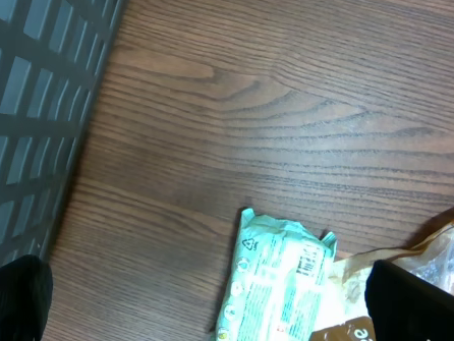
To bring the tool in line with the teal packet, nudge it right.
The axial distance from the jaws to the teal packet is 125 millimetres.
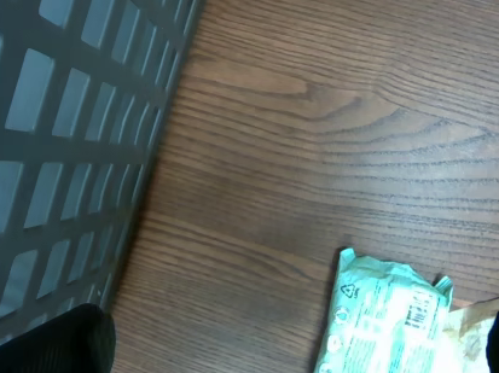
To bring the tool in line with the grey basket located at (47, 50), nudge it left.
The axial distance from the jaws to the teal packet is 125 millimetres.
